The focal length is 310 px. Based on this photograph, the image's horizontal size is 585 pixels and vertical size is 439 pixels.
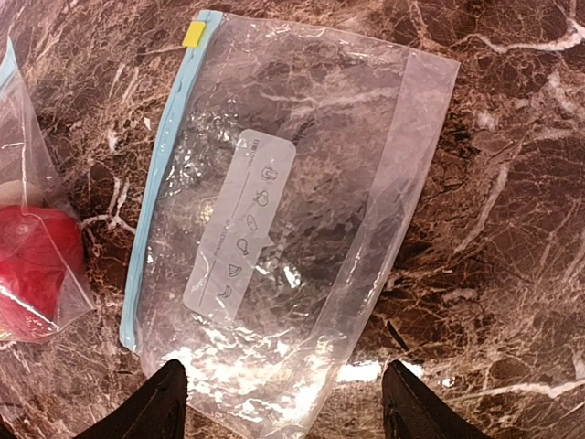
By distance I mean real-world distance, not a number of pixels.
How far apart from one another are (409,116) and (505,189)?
0.05 metres

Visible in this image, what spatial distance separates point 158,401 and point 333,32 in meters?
0.15

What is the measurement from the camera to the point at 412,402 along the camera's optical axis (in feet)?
0.23

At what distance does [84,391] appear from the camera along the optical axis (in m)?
0.20

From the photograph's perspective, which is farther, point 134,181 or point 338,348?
point 134,181

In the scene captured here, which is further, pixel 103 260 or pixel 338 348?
pixel 103 260

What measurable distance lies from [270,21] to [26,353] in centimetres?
37.5

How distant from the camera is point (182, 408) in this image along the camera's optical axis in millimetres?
89

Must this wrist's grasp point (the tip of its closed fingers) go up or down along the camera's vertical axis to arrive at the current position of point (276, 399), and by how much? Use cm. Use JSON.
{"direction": "down", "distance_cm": 3.8}

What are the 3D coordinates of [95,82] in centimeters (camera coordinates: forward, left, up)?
(17.2, 12.8, 9.3)

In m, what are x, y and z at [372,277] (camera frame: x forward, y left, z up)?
(0.124, -0.036, -0.024)

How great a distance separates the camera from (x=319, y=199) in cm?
12.9

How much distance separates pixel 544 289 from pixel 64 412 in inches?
15.29

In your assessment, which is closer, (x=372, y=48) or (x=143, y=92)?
(x=372, y=48)

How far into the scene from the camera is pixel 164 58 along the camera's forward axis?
0.15 metres

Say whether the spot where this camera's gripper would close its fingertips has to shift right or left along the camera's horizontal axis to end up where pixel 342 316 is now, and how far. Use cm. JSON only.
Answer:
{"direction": "right", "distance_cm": 2.5}

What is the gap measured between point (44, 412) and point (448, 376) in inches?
15.86

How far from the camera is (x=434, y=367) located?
0.12 metres

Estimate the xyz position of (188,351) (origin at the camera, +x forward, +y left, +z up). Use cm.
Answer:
(15.4, 5.1, -7.1)

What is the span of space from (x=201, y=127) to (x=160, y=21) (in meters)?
0.08

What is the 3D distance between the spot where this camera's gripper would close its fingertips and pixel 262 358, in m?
0.05

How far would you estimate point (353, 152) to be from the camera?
0.405 feet

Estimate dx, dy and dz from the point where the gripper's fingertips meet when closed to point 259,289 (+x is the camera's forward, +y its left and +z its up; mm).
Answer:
(46, 12, 21)

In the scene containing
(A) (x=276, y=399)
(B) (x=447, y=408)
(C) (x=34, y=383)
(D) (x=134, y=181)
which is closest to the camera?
(B) (x=447, y=408)

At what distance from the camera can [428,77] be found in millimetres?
110

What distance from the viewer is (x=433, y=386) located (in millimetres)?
117

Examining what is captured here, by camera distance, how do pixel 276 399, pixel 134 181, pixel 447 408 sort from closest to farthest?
pixel 447 408, pixel 276 399, pixel 134 181
